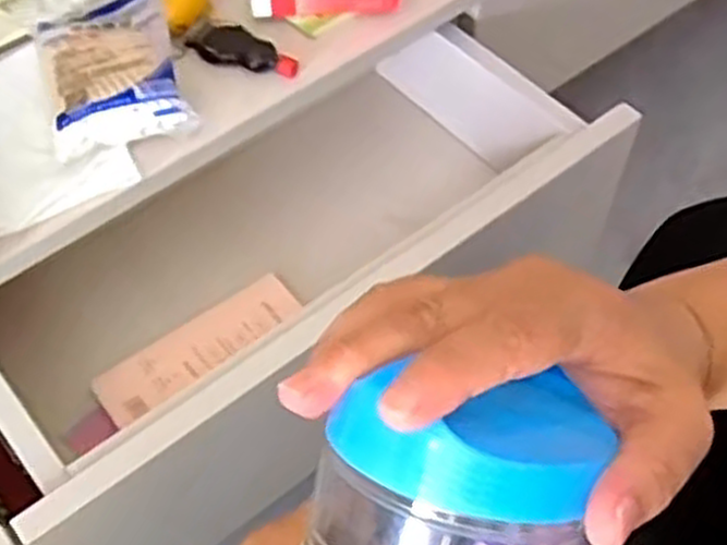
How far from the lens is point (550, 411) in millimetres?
273

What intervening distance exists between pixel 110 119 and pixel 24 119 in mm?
78

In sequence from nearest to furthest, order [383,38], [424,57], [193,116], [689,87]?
[193,116], [383,38], [424,57], [689,87]

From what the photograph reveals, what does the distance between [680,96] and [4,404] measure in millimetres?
1015

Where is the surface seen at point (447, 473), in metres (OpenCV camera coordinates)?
(0.023, 0.056, 0.235)

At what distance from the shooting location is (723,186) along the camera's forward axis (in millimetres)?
1133

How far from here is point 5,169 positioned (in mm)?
582

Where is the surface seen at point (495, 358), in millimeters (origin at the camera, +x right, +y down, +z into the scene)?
(36, 24, 235)

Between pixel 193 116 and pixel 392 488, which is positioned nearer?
pixel 392 488

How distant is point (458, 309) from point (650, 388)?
0.219ft

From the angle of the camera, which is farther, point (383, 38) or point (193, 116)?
point (383, 38)

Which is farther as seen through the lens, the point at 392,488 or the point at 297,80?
the point at 297,80

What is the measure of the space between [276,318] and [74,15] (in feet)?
0.88

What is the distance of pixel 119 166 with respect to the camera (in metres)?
0.58

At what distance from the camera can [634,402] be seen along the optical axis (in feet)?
0.89

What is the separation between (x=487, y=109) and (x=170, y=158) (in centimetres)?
27.9

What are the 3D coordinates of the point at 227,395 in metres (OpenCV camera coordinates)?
(-0.084, 0.076, 0.526)

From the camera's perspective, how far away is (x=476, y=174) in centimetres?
77.0

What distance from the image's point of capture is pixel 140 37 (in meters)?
0.61

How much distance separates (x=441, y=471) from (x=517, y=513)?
24mm

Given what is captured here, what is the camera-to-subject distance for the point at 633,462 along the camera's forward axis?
0.25m

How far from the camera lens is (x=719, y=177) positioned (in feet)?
3.72

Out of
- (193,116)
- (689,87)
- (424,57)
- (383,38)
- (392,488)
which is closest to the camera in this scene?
(392,488)
